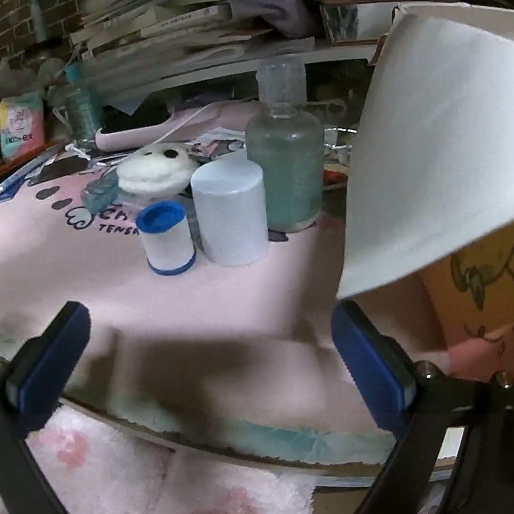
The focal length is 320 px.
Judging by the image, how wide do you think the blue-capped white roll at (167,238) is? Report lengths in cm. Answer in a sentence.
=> To grasp the blue-capped white roll at (167,238), the gripper must open about 2.8 cm.
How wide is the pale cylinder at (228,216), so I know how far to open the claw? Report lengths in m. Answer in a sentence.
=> The real-world width of the pale cylinder at (228,216) is close to 0.038 m.
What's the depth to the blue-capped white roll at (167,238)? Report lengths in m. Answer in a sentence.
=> The distance from the camera to the blue-capped white roll at (167,238) is 0.169 m.
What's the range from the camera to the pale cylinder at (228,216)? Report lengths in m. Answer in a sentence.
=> Relative to the camera, the pale cylinder at (228,216) sits at a depth of 0.165 m.
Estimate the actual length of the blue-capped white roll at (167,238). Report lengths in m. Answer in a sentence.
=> Physically, the blue-capped white roll at (167,238) is about 0.043 m in length.
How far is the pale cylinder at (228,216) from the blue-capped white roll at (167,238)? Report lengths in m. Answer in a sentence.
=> The distance from the pale cylinder at (228,216) to the blue-capped white roll at (167,238) is 0.035 m.
